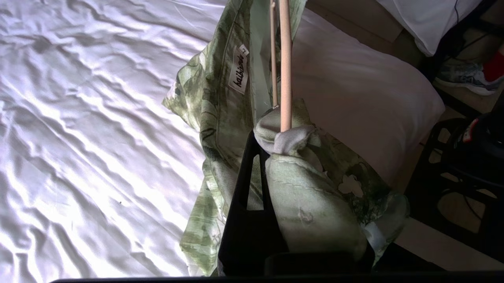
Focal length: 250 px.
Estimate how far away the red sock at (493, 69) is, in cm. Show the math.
Real span: about 11.2 cm
Edge pixels: (493, 56), (493, 80)
Apparent span = 80 - 56 = 24 px
Depth = focal length * real span / apparent span = 250 * 11.2 / 24 = 116.7 cm
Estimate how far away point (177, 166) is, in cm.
45.1
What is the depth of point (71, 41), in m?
0.553
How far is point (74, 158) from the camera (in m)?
0.456
